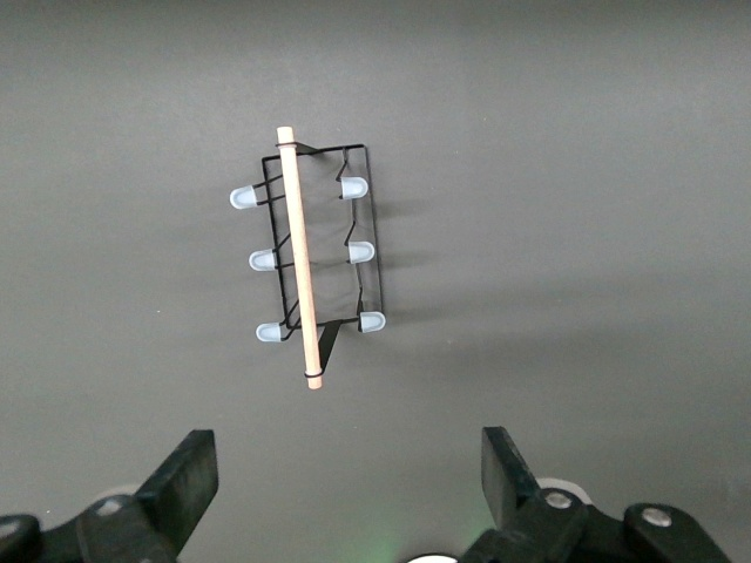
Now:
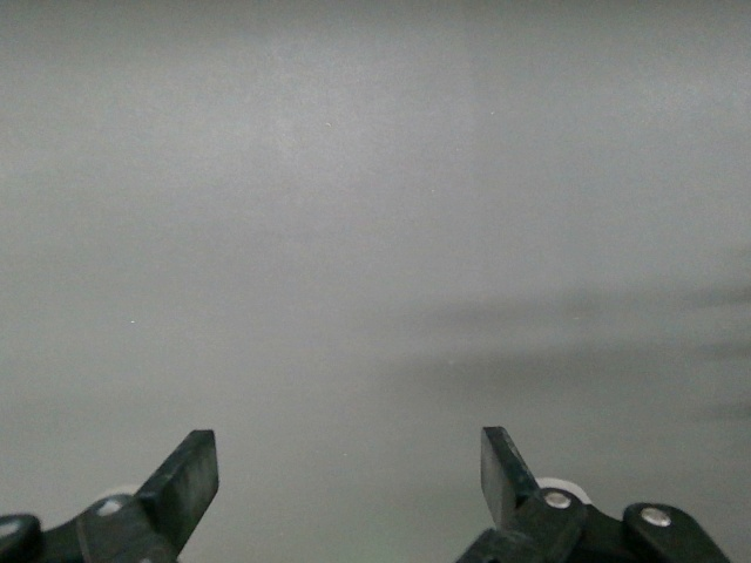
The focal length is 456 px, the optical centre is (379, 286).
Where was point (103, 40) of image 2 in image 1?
[130, 53]
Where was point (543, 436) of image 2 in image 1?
[533, 408]
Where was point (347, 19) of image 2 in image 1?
[354, 34]
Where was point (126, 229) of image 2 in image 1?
[151, 226]
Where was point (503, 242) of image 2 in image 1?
[496, 234]
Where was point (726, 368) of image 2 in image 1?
[692, 344]
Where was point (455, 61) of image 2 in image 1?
[452, 72]
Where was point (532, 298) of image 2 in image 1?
[521, 284]
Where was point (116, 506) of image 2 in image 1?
on the gripper
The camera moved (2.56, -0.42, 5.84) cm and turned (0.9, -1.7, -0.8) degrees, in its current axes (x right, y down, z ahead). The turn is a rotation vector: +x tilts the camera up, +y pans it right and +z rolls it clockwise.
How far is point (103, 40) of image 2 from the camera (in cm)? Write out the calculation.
In image 1: (130, 53)
Lens distortion: small
With the camera's turn undone = (130, 53) rotated by (-0.9, 1.7, 0.8) degrees = (152, 62)
Shift in x = 152 - 103 = 49 px
Pixels from centre = 152 - 379 = -227 px
Depth = (focal length · move right - pixels from centre · move ahead) / shift = (456 · 2.56 - (-227) · 5.84) / 49 = (1167.36 - (-1325.68)) / 49 = 2493.04 / 49 = 50.9 cm
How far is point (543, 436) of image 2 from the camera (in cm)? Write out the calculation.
In image 1: (533, 408)
Lens distortion: small
With the camera's turn undone = (533, 408) rotated by (-0.9, 1.7, 0.8) degrees = (547, 419)
Shift in y = 419 - 436 = -17 px
Pixels from centre = 419 - 286 = 133 px
Depth = (focal length · move down - pixels from centre · move ahead) / shift = (456 · (-0.42) - 133 · 5.84) / (-17) = (-191.52 - 776.72) / (-17) = -968.24 / (-17) = 57.0 cm
